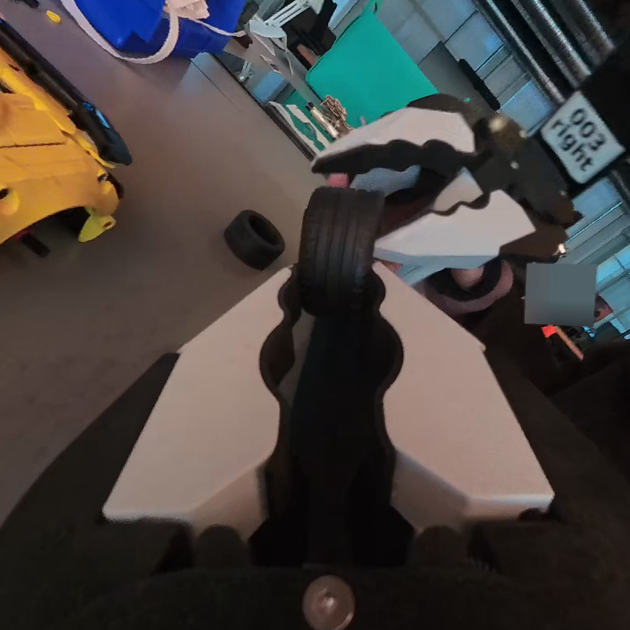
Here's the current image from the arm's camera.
1. Tell me which of the spot at pixel (142,160) and the spot at pixel (54,478) sits nearer to the lens. Reply in plain English.
Going with the spot at pixel (54,478).
2. Depth of the spot at pixel (93,284) minus depth of the spot at pixel (41,448)? (in meters) Reply in plain English.
It's 0.059 m farther away.
3. What's the z-distance of the spot at pixel (75,268) from the camera? (in meters) Reply in plain English.
I'd estimate 0.205 m.
4. How far from the camera would you say the spot at pixel (88,329) is? (in meters) Reply in plain English.
Approximately 0.190 m.
5. The spot at pixel (41,448) is how far from the spot at pixel (88,329)? (in meters) Reply in plain English.
It comes to 0.057 m.
